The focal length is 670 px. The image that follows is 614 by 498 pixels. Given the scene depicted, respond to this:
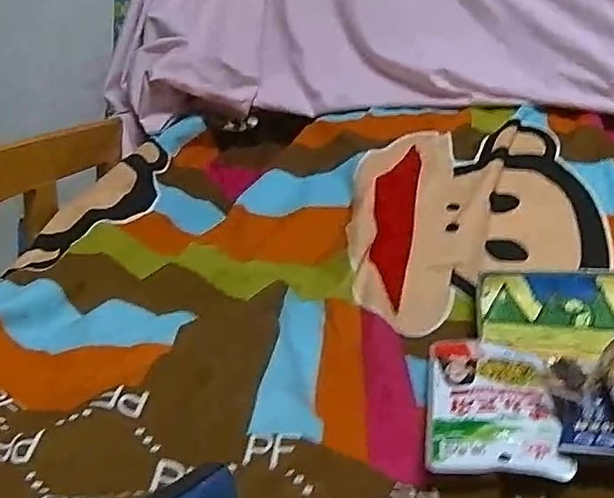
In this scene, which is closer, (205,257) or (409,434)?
(409,434)

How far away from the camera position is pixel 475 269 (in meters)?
0.638

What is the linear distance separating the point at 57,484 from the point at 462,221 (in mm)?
492

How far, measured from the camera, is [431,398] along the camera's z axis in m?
0.453

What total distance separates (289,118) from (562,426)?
0.660m

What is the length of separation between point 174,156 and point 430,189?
0.369m

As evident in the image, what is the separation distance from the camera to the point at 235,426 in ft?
1.345

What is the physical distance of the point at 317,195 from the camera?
74.3cm

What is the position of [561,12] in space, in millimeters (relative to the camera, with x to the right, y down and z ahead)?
(333, -334, 822)

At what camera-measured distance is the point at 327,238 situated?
670 mm

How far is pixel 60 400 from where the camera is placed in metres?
0.408

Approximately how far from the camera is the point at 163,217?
2.398 ft

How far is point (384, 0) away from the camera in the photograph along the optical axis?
3.040 ft

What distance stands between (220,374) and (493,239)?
14.02 inches

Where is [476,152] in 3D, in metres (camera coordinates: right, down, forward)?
(0.196, -0.116, 0.758)

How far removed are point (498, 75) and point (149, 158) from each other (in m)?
0.469

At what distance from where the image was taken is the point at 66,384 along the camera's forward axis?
1.399 feet

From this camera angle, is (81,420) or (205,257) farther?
(205,257)

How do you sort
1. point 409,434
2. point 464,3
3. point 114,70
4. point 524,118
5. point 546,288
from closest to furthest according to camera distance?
point 409,434, point 546,288, point 524,118, point 464,3, point 114,70

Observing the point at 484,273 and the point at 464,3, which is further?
the point at 464,3

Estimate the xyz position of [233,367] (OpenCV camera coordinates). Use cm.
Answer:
(-5.3, 8.1, 45.6)

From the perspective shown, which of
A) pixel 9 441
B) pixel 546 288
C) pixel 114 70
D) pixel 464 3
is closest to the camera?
pixel 9 441

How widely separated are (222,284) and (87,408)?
0.703ft
